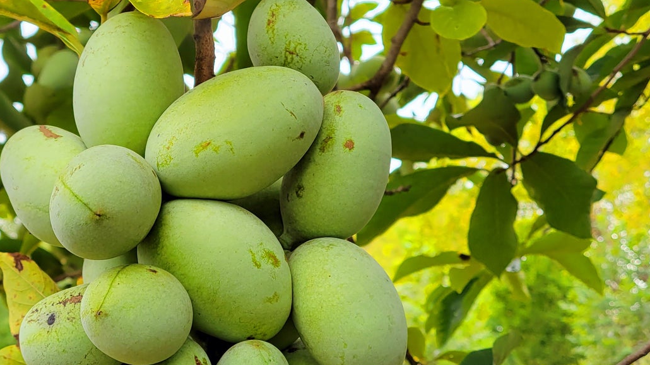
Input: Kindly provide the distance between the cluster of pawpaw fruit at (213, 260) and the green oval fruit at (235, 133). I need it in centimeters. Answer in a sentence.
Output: The 3D distance between the cluster of pawpaw fruit at (213, 260) and the green oval fruit at (235, 133) comes to 6.5 cm.
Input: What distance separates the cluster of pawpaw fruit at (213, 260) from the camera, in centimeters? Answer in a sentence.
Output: The depth of the cluster of pawpaw fruit at (213, 260) is 54.7 cm.
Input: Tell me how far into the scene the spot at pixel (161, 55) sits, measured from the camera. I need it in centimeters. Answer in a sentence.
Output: The camera's distance to the spot at pixel (161, 55) comes out to 59.5 cm.
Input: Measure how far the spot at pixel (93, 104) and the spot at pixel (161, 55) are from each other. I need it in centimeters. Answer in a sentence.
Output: As the crow flies, the spot at pixel (93, 104) to the spot at pixel (161, 55) is 4.6 cm.
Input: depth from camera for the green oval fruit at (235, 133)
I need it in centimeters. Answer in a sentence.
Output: Measured from the camera, the green oval fruit at (235, 133) is 55.2 cm away.
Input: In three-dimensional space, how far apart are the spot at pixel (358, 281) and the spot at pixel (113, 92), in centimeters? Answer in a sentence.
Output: Taking depth into account, the spot at pixel (358, 281) and the spot at pixel (113, 92) are 16.4 cm apart.
